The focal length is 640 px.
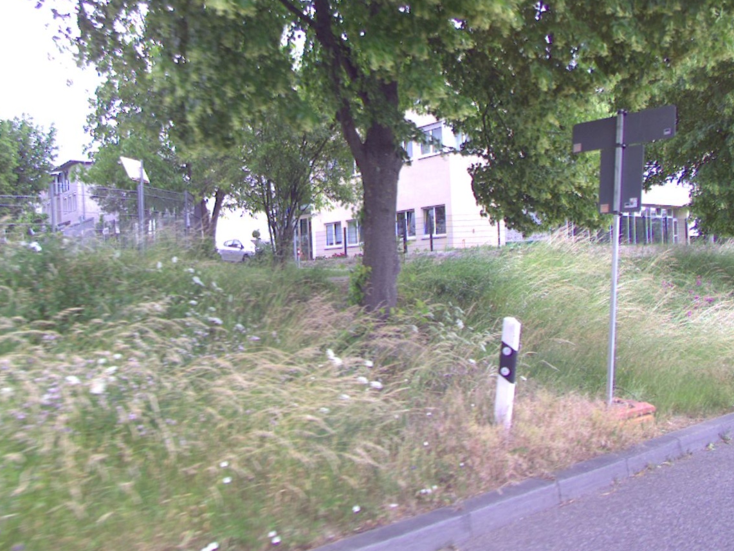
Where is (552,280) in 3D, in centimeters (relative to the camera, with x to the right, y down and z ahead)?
(357, 9, 1308)

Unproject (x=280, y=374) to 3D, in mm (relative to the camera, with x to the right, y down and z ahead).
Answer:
(-936, 1016, 6737)

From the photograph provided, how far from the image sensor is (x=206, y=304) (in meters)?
7.91

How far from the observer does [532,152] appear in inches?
329

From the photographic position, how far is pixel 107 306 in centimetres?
601

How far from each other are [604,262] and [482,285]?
3.85 metres

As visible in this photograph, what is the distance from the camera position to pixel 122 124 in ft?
19.6

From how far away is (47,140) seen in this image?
1831 inches

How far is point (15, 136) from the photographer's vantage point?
45.8 metres

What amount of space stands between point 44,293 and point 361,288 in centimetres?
361

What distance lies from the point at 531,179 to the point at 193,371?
16.3 ft

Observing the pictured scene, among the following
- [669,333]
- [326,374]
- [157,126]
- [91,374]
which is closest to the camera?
[91,374]

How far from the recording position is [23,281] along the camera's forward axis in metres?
6.55

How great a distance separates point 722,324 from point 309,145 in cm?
890

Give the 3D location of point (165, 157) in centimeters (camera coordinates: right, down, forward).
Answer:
(-717, -402, 2192)

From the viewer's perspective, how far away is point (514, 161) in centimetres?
857

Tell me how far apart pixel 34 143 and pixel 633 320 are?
48.3 metres

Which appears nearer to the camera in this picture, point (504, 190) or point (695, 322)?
point (504, 190)

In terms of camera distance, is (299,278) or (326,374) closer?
(326,374)

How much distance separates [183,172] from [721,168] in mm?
16712

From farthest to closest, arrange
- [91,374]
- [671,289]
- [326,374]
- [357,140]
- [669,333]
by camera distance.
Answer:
1. [671,289]
2. [669,333]
3. [357,140]
4. [326,374]
5. [91,374]

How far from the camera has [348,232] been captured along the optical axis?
35.0 m

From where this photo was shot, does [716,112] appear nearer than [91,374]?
No
